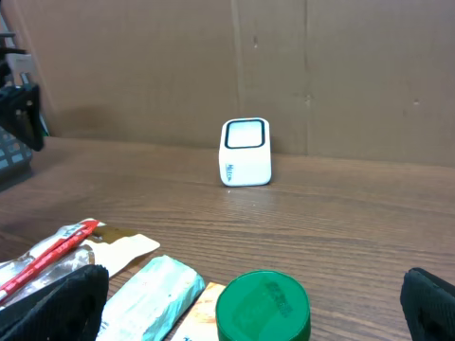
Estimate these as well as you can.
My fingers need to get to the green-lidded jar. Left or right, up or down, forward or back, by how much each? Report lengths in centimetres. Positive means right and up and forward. +0.5, -10.3, +8.7
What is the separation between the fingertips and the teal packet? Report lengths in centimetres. 24.1
